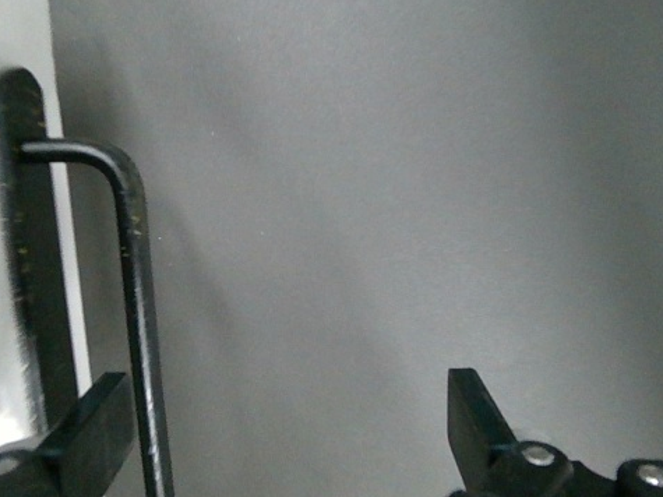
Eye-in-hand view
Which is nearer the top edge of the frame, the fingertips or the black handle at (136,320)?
The black handle at (136,320)
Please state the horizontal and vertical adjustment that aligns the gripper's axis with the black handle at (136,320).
5.2 cm to the left / 2.3 cm up
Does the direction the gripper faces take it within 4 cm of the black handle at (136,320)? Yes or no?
No
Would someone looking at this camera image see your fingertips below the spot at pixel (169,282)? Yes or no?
Yes
